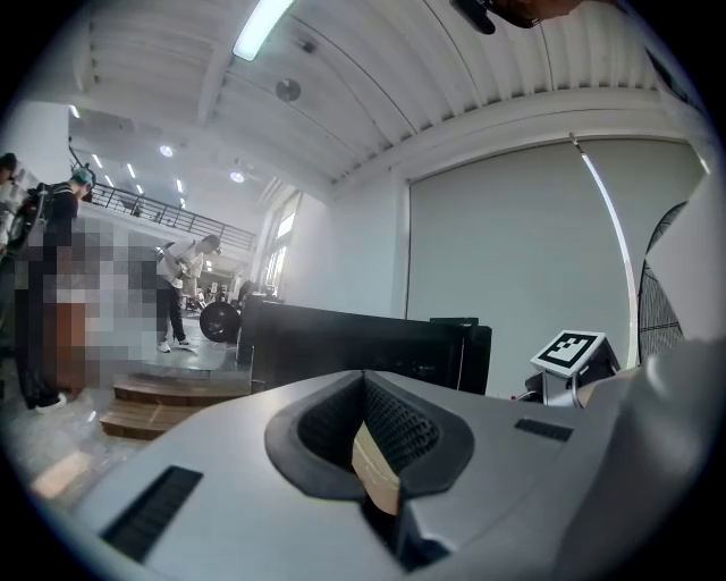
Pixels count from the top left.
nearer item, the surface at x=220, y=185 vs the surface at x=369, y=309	The surface at x=369, y=309
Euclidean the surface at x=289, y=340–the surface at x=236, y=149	251 centimetres
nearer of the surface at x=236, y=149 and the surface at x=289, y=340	The surface at x=289, y=340
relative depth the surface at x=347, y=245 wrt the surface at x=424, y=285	53 centimetres
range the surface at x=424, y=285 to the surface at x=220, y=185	768 centimetres
